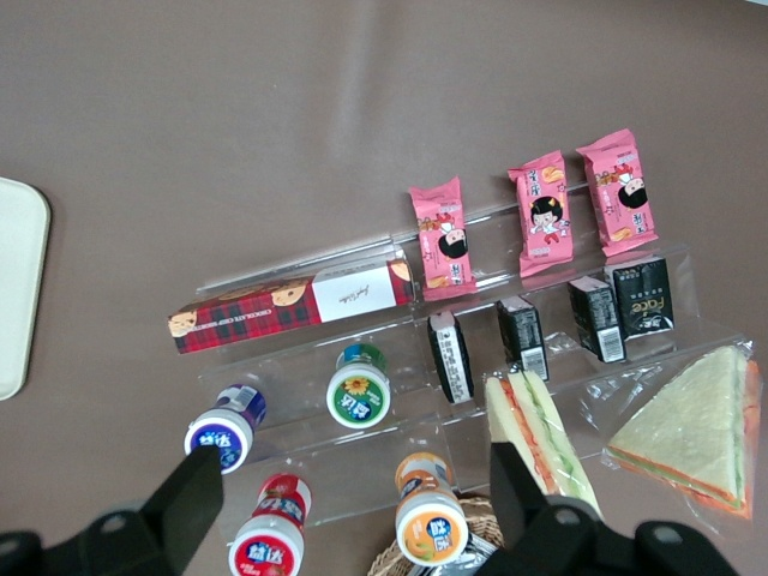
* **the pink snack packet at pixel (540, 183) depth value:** 47 centimetres
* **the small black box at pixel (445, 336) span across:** 3 centimetres
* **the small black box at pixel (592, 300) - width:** 4 centimetres
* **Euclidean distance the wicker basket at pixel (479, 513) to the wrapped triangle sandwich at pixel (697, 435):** 28 centimetres
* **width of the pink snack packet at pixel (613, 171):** 5 centimetres
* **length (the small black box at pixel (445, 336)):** 8 centimetres
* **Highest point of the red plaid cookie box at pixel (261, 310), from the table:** 11 centimetres
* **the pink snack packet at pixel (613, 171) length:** 12 centimetres
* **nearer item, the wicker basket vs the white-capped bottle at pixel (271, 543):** The white-capped bottle
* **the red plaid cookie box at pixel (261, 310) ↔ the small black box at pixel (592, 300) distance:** 31 centimetres
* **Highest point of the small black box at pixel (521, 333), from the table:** 14 centimetres
